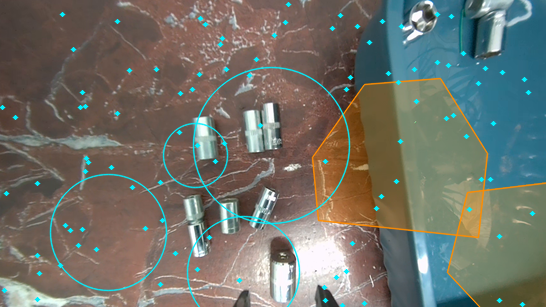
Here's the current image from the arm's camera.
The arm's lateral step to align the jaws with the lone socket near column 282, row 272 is 0.2 centimetres to the left.
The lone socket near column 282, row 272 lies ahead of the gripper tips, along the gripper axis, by 3.3 centimetres.
